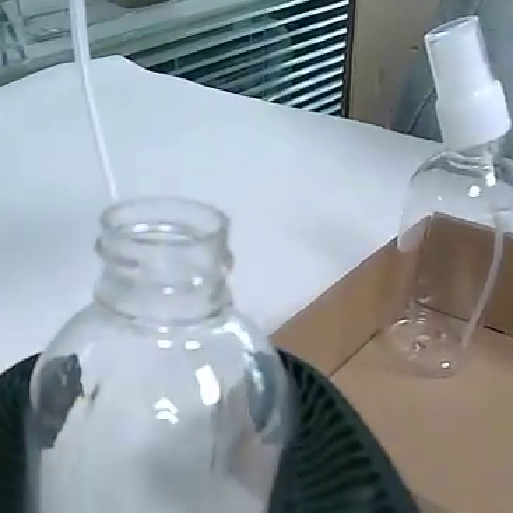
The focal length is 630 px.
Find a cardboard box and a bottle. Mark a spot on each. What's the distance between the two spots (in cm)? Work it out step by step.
Cardboard box: pixel (495, 445), depth ≈ 25.5 cm
Bottle: pixel (467, 183), depth ≈ 23.7 cm
Offset in the image plane ≈ 10.4 cm
Depth offset = 25.5 - 23.7 = 1.8 cm
Straight-line distance = sqrt(offset in the image plane^2 + depth offset^2) = sqrt(10.4^2 + 1.8^2) = 10.6 cm
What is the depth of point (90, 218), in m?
0.439
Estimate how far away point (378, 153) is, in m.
0.495
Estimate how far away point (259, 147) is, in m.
0.522
